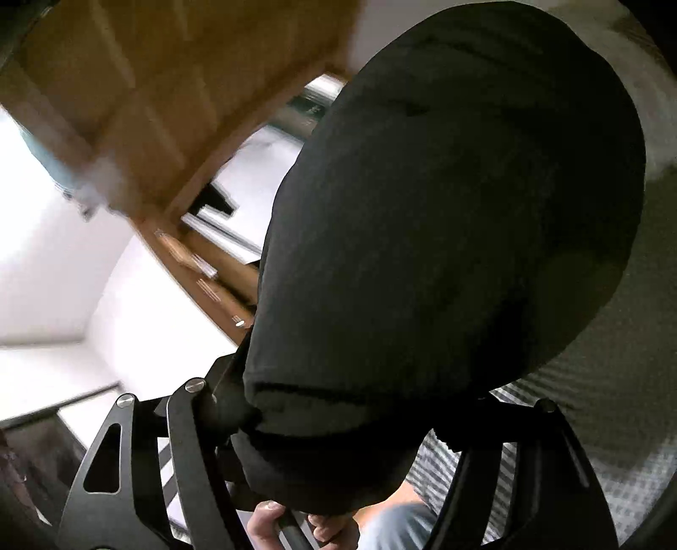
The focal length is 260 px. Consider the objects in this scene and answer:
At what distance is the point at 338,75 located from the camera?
1.215 metres

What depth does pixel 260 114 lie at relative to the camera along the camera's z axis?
3.223ft

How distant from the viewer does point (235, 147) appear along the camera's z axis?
39.11 inches
